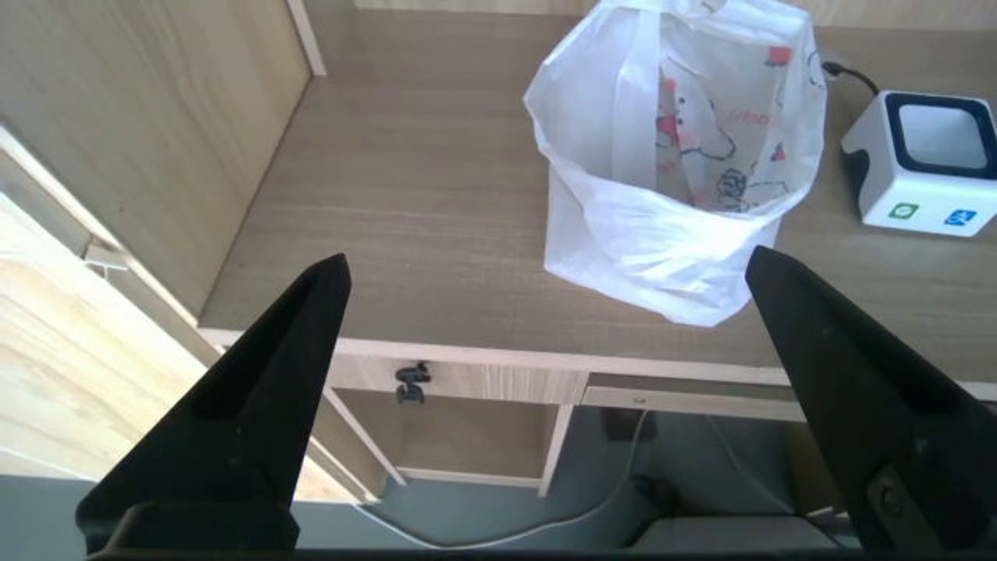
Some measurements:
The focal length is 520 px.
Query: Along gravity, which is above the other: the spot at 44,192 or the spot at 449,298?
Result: spot at 44,192
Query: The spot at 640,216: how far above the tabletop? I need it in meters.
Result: 0.088
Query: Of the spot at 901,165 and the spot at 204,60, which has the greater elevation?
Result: spot at 204,60
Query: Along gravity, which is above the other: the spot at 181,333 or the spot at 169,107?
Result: spot at 169,107
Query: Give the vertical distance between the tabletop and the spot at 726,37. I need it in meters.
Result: 0.072
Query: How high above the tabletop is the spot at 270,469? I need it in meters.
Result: 0.256
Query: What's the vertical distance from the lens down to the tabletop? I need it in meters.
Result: 0.347
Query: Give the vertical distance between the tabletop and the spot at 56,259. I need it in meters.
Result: 0.102
